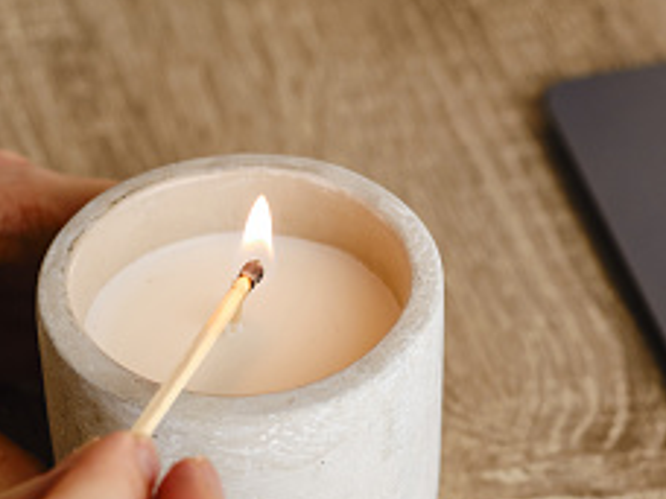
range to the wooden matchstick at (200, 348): 15.0 in
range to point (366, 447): 15.6 in
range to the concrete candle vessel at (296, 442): 15.2 in
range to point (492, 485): 19.2 in
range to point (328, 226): 17.2 in
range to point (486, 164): 22.2 in
